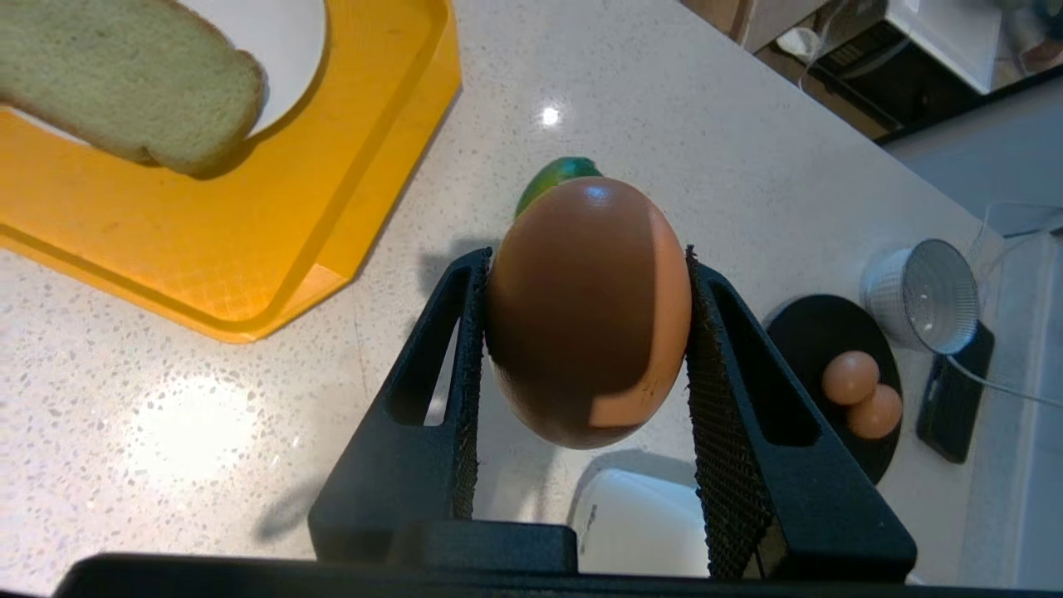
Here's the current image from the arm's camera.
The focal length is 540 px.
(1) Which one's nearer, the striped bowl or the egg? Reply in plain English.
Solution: Of the striped bowl and the egg, the lower depth value goes to the egg.
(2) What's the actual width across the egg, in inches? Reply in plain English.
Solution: Edge to edge, the egg spans 1.5 inches.
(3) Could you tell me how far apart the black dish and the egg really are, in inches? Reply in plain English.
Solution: The real-world distance between the black dish and the egg is approximately 20.2 inches.
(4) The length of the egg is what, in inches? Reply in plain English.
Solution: Taking its longest dimension, the egg measures about 2.2 inches.
